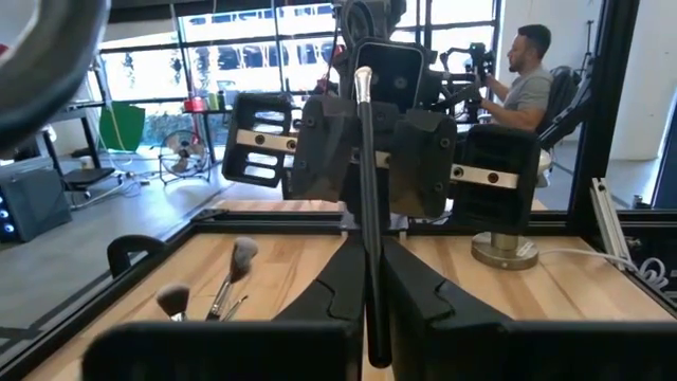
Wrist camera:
Question: Tell me the distance from the camera to the point at (116, 213).
Answer: 314.6cm

Question: Seen from the camera, which is farther off, the point at (495, 220) or the point at (605, 76)?
Answer: The point at (605, 76)

Question: Give an estimate of the distance between the point at (605, 76) and the point at (641, 219).
Answer: 26.3cm

Question: How far away does the point at (317, 288) sit from the point where this was shot?
Answer: 7.1cm

Question: Seen from the camera, which is farther off, the point at (158, 214) or the point at (110, 44)?
Answer: The point at (110, 44)

Question: What's the distance to the point at (641, 219) from the camera position?
Answer: 58.6cm

